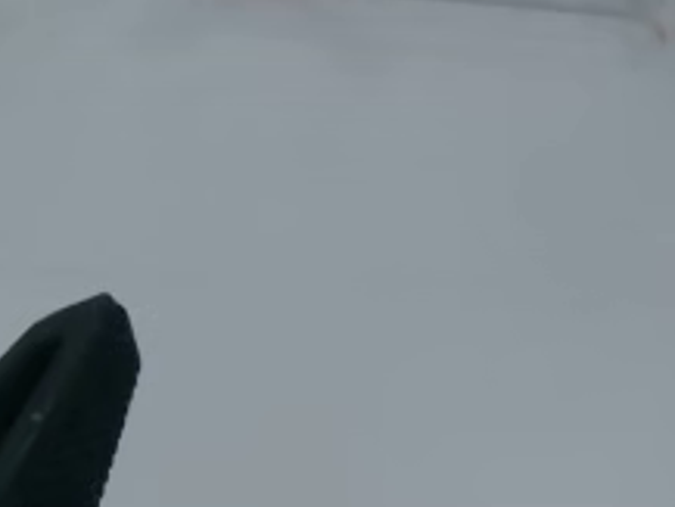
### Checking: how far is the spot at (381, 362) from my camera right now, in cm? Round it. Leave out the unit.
32

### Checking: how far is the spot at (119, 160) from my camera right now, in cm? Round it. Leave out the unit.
41

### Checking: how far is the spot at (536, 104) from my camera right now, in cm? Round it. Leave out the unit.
45

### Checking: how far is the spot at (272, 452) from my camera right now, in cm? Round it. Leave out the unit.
29

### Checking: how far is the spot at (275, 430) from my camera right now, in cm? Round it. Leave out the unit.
30

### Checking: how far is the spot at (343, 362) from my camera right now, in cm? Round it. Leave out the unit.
32

